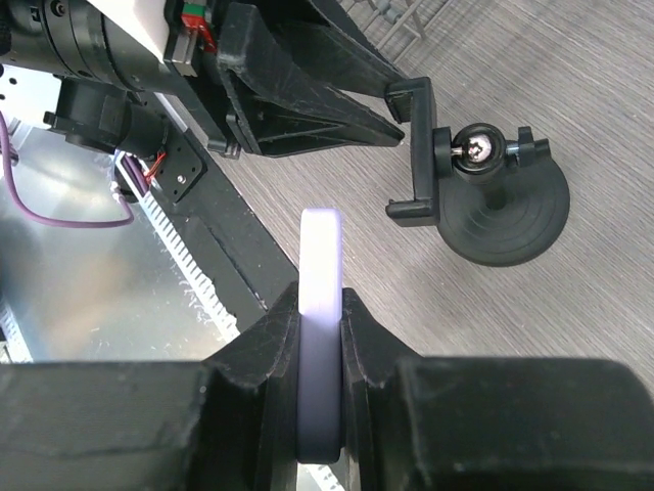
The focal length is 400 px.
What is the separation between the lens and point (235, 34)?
0.435 feet

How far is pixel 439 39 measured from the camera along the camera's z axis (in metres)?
0.391

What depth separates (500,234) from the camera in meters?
0.341

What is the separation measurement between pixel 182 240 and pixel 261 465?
49.0cm

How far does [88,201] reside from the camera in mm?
610

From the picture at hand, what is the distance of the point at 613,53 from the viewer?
327 millimetres

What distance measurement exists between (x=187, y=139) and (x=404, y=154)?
0.293 metres

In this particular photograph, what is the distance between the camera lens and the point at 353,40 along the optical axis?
190 mm

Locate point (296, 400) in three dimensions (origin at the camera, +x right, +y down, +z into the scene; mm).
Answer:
(-8, 39, 99)

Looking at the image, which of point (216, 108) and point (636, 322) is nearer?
point (216, 108)

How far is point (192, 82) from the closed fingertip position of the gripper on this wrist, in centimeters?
9.7

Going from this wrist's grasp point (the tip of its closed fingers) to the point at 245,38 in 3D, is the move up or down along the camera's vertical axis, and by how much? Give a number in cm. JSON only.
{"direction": "up", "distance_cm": 8.7}

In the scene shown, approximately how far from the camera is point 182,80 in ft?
0.499

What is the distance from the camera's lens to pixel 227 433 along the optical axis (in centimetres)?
4.6

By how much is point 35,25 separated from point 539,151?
23.8 cm

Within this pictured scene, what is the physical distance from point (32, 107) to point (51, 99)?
0.063ft

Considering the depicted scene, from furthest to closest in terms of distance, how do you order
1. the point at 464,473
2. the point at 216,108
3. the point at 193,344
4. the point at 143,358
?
the point at 143,358, the point at 193,344, the point at 216,108, the point at 464,473

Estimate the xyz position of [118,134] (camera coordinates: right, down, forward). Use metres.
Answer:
(-0.239, -0.125, 0.451)

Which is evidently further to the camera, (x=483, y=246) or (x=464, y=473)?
(x=483, y=246)

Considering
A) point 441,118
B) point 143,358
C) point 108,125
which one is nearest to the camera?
point 441,118

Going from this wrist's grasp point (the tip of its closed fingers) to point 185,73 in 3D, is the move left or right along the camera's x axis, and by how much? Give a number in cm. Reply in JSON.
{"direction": "left", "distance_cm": 5.0}

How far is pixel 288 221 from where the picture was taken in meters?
0.451

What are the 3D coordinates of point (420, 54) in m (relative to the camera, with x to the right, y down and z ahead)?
(0.092, -0.190, 0.398)

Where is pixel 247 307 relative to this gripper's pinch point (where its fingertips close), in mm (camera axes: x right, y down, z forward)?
(-91, 54, 316)

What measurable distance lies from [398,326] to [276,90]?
0.286 meters

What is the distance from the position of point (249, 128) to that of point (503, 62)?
0.288 metres

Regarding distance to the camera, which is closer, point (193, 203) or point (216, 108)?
point (216, 108)
